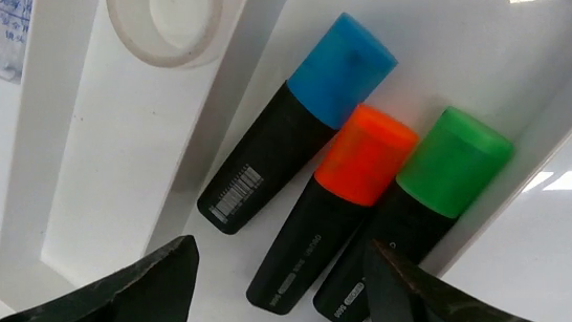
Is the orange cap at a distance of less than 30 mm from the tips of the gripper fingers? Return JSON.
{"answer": false}
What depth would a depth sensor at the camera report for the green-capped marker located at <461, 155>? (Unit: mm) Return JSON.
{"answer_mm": 137}
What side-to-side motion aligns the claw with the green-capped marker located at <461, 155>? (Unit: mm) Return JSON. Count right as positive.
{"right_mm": 61}
